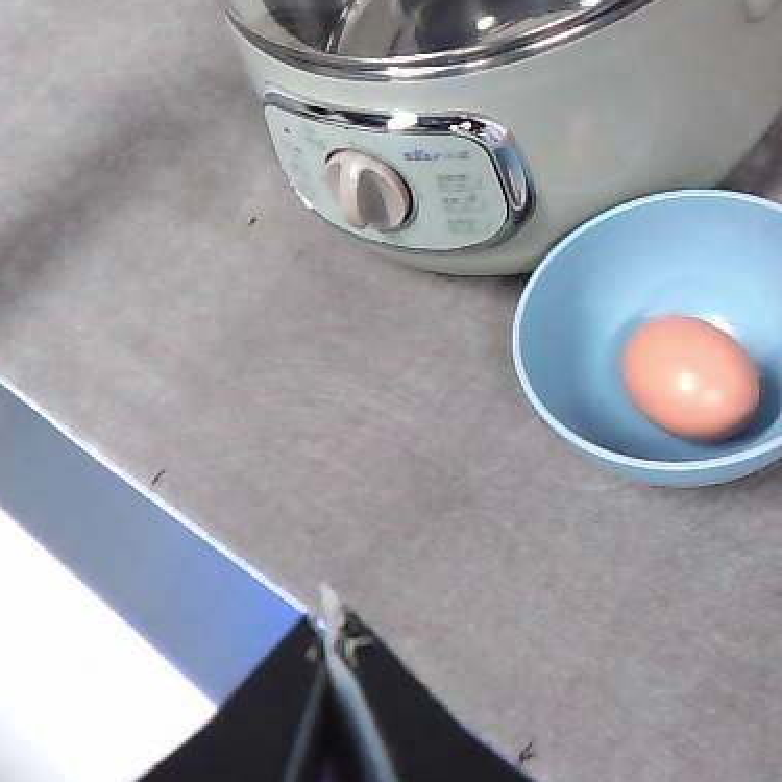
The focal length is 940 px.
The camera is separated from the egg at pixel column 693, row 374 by 35 centimetres.
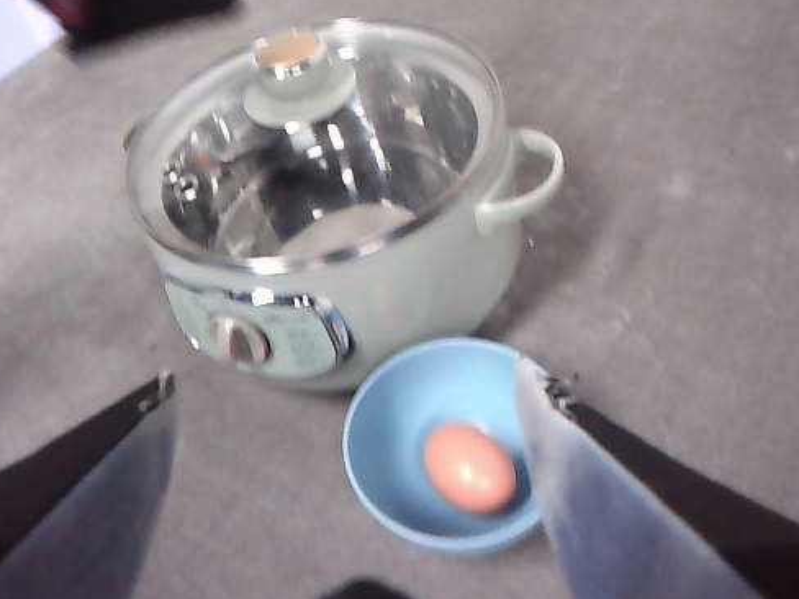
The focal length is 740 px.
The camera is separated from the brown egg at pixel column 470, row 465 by 39 centimetres.
